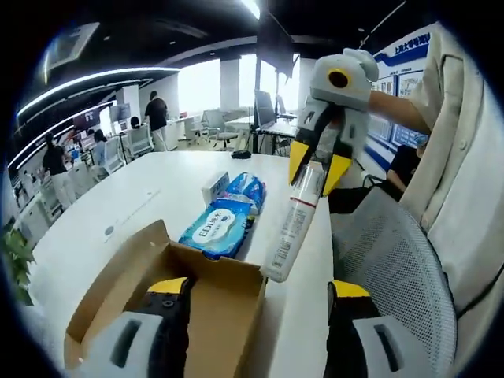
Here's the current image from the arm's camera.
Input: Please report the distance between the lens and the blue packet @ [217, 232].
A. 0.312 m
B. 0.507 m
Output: A.
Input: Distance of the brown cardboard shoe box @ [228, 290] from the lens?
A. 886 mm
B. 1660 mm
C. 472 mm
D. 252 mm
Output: D.
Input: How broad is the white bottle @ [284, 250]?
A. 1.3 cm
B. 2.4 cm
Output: B.
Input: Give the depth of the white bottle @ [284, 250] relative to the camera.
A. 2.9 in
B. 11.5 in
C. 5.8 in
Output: C.
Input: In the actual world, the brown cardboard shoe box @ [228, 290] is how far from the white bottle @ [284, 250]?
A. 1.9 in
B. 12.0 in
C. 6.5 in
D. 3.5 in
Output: C.
